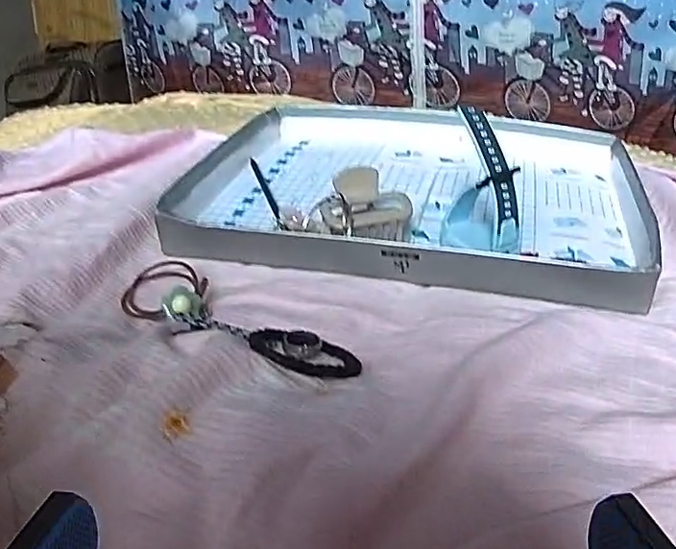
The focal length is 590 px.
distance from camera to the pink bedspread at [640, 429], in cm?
about 23.1 centimetres

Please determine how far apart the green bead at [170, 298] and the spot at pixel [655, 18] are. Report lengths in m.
about 1.049 metres

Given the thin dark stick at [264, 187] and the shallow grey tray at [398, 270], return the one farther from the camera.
the thin dark stick

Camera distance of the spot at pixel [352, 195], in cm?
about 40.9 centimetres

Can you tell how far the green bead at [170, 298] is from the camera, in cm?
about 34.7 centimetres

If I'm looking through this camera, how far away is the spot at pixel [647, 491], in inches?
about 7.7 inches

